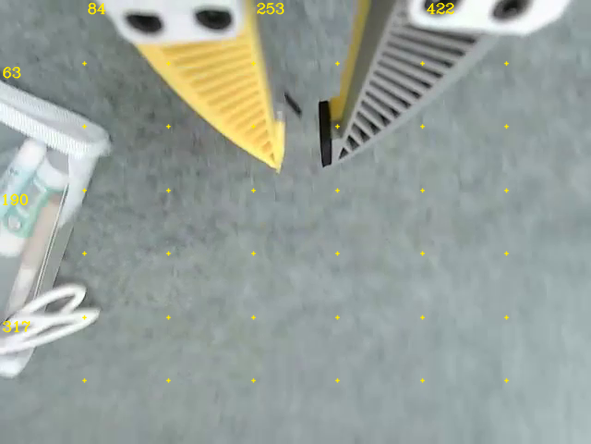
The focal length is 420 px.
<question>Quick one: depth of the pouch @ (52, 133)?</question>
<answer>Estimated at 19.9 cm.</answer>
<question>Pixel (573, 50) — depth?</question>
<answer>Its depth is about 18.2 cm.</answer>
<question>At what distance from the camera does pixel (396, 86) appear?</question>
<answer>Roughly 9.3 cm from the viewpoint.</answer>
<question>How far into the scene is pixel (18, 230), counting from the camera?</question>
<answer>24.7 cm.</answer>
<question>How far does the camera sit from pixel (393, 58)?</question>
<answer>Roughly 8.5 cm.</answer>
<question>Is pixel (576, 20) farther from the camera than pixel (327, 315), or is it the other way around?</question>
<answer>I think pixel (327, 315).</answer>
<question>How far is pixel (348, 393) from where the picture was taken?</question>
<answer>Maybe 30.9 cm.</answer>
